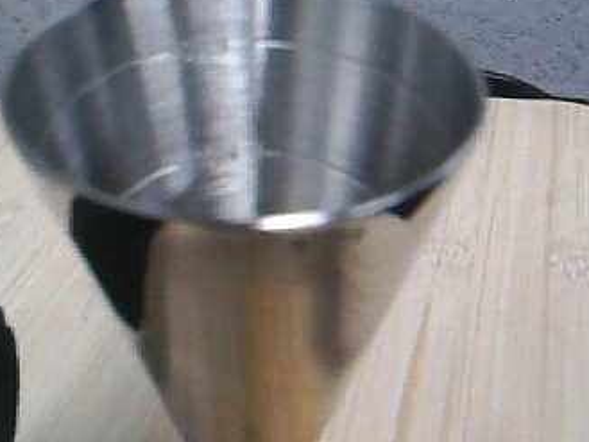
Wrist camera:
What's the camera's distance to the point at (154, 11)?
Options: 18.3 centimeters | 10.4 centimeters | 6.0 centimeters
10.4 centimeters
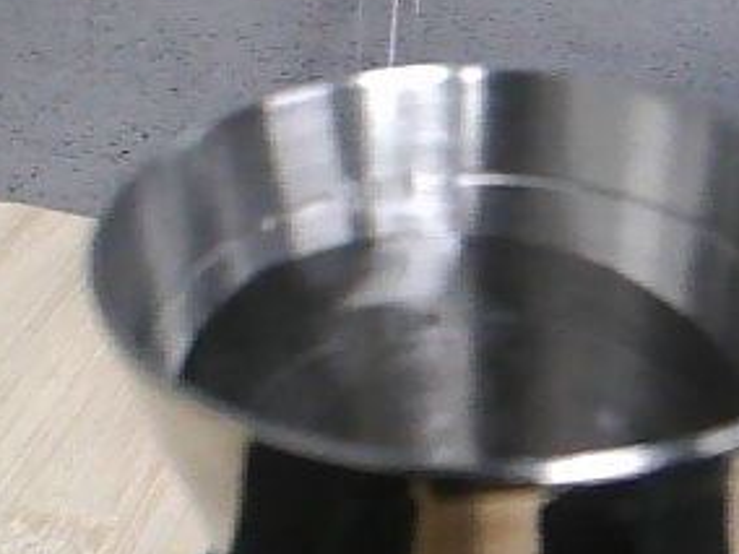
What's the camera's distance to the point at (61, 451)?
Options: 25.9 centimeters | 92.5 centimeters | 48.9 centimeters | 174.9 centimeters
25.9 centimeters
